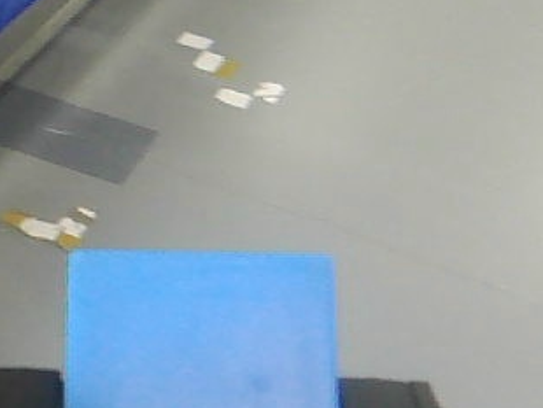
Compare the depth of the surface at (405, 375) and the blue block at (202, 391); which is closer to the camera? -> blue block at (202, 391)
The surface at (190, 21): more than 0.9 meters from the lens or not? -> Yes
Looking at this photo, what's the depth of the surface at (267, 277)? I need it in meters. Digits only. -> 0.176
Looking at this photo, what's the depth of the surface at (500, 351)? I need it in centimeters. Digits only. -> 141.2
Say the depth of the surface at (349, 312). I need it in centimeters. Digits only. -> 144.5
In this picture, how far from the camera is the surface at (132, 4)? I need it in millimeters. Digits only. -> 2080
